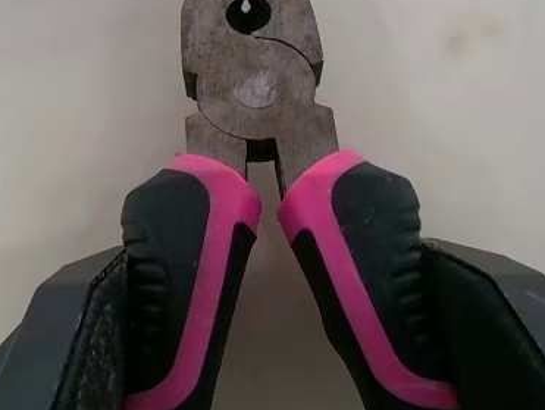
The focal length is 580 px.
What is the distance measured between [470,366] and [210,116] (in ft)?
0.184

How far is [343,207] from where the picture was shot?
85mm

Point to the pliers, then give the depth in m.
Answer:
[251,144], 0.099 m

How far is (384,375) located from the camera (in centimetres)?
7.7

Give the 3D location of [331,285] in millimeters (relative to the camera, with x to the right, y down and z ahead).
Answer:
(8, 11, 82)

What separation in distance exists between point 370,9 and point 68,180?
0.079 m

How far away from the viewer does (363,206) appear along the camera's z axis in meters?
0.086

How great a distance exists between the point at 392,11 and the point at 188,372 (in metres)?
0.099

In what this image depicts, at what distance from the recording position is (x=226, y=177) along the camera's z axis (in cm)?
9.0

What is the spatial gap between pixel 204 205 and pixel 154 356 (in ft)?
0.076

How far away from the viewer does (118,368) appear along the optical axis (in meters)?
0.072

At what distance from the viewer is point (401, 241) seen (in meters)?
0.084

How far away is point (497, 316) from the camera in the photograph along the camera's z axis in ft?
0.226

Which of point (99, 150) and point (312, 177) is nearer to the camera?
point (312, 177)

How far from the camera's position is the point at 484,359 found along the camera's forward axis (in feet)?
0.233

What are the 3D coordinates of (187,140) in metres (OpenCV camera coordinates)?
(-0.014, -0.011, 0.098)

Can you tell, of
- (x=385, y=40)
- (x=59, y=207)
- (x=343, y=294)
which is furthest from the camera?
(x=385, y=40)

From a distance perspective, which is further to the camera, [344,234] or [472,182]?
[472,182]
